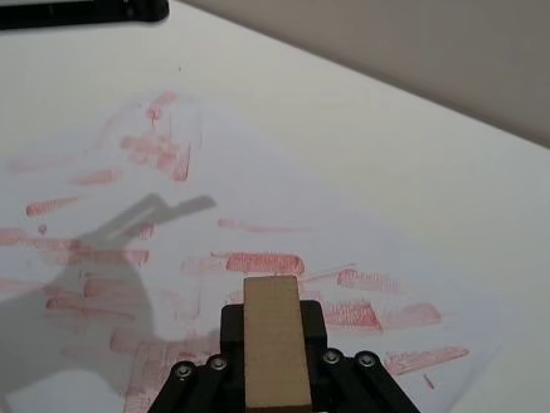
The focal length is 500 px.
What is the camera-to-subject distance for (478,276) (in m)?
0.274

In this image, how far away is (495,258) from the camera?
0.283 meters

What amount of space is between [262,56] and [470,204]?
0.679 ft

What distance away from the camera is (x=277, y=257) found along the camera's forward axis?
27.4cm

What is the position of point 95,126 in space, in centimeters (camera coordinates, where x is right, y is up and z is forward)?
(-12.6, 5.6, 34.0)

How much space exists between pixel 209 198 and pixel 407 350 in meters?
0.141

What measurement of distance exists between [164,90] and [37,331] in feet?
0.666

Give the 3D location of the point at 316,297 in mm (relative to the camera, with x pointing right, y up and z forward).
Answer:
(21, -47, 258)

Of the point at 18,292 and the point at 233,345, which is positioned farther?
the point at 18,292

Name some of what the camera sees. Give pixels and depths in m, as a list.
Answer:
- stamp (276, 343): 0.148 m

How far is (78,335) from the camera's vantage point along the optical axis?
0.780ft

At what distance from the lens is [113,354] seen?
23.2 centimetres

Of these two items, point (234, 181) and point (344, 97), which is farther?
point (344, 97)

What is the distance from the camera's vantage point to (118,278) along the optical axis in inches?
10.22

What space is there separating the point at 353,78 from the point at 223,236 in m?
0.188

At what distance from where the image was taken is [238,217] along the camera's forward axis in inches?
11.50

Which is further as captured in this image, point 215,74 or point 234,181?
point 215,74

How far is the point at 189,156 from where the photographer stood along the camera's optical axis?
0.324 m
